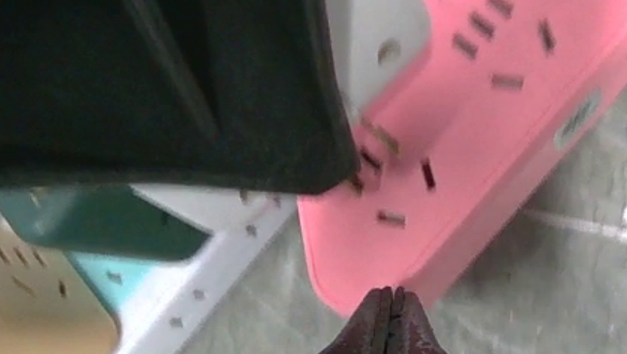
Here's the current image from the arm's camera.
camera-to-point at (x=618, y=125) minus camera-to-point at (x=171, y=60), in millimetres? 86
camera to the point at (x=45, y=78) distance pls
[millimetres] 94
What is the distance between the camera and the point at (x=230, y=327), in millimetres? 238
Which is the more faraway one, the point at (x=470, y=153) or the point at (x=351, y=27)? point at (x=470, y=153)
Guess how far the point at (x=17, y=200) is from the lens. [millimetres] 169
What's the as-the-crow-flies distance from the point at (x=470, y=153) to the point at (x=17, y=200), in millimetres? 109
